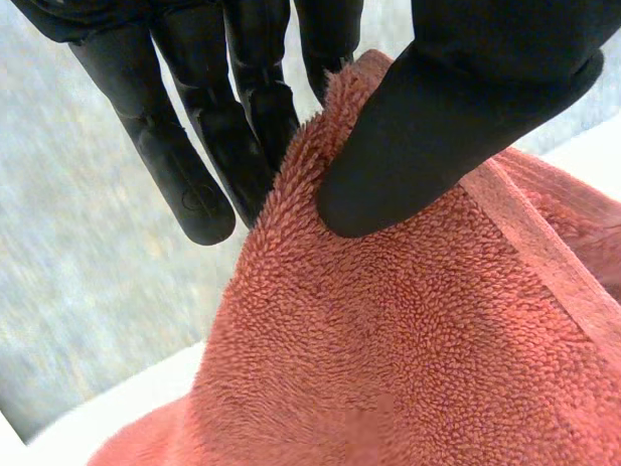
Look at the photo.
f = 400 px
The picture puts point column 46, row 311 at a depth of 0.504 m.
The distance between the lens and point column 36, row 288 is 0.499 m.
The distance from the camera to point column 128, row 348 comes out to 0.531 m.
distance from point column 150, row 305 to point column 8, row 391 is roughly 0.200 m
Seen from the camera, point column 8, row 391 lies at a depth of 0.500 m.
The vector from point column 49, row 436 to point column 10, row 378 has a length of 0.094 m.
